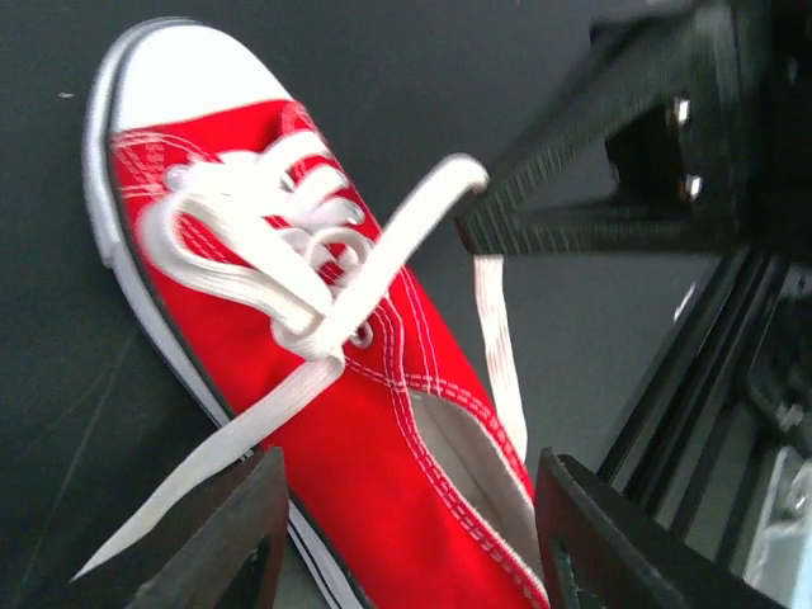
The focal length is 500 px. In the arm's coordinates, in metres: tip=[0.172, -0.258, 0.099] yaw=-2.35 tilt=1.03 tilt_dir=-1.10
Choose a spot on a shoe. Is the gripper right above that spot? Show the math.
Shoe: at (246, 253)
Where the gripper would land: (313, 513)
Gap right in the picture ~ -0.036 m
Gap up in the picture ~ 0.045 m
Picture right, in the arm's axes = (cos(yaw), sin(yaw)) = (cos(-2.35), sin(-2.35)) = (-0.703, -0.711)
Picture up, in the arm's axes = (-sin(yaw), cos(yaw)) = (0.711, -0.703)
Move = gap right * picture right + gap up * picture up = -0.036 * (-0.703, -0.711) + 0.045 * (0.711, -0.703) = (0.057, -0.006) m
Target = tip + move = (0.172, -0.258) + (0.057, -0.006) = (0.229, -0.264) m
Length of the move = sqrt(0.057**2 + (-0.006)**2) = 0.057 m
Lined up (within 0.02 m)? 0.057 >= 0.02, so no
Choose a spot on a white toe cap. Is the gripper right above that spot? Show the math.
White toe cap: at (184, 72)
Where the gripper would land: (313, 513)
Gap right in the picture ~ -0.066 m
Gap up in the picture ~ 0.136 m
Picture right, in the arm's axes = (cos(yaw), sin(yaw)) = (cos(-2.35), sin(-2.35)) = (-0.703, -0.711)
Picture up, in the arm's axes = (-sin(yaw), cos(yaw)) = (0.711, -0.703)
Move = gap right * picture right + gap up * picture up = -0.066 * (-0.703, -0.711) + 0.136 * (0.711, -0.703) = (0.143, -0.049) m
Target = tip + move = (0.172, -0.258) + (0.143, -0.049) = (0.315, -0.307) m
Length of the move = sqrt(0.143**2 + (-0.049)**2) = 0.151 m
Lined up (within 0.02 m)? 0.151 >= 0.02, so no
